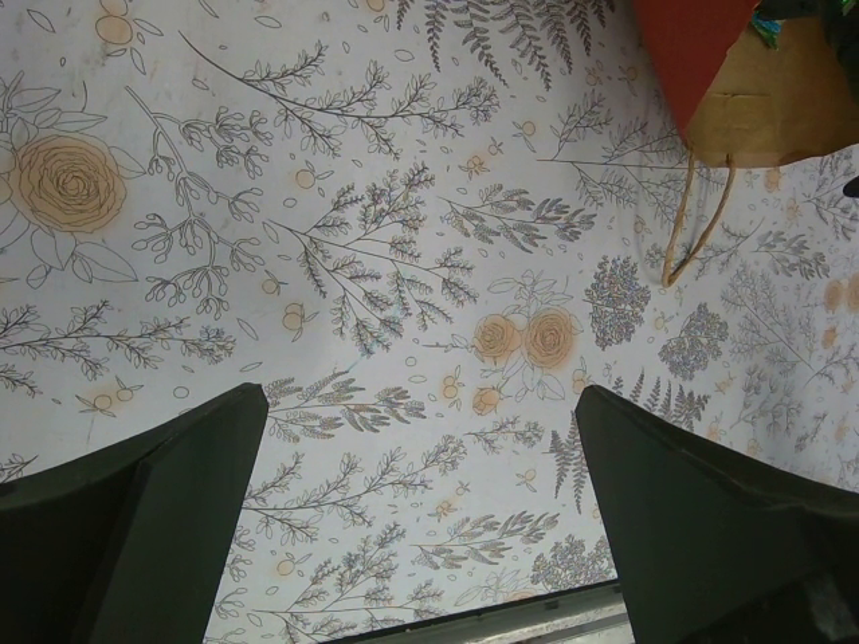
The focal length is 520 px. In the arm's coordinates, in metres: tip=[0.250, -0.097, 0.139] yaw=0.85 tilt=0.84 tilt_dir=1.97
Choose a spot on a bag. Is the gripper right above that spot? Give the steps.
Bag: at (753, 106)
Going straight down, the gripper lands at: (310, 333)
Gap right in the image ≈ 0.311 m
Gap up in the image ≈ 0.145 m
Image right, in the arm's axes = (cos(yaw), sin(yaw)) = (cos(0.85), sin(0.85)) = (0.660, 0.751)
Image up, in the arm's axes = (-sin(yaw), cos(yaw)) = (-0.751, 0.660)
Move = gap right × image right + gap up × image up = 0.311 × (0.660, 0.751) + 0.145 × (-0.751, 0.660) = (0.096, 0.329) m
Target = tip + move = (0.250, -0.097) + (0.096, 0.329) = (0.346, 0.232) m
Distance to move = √(0.096² + 0.329²) = 0.343 m
Lined up (within 0.02 m)? 0.343 ≥ 0.02, so no
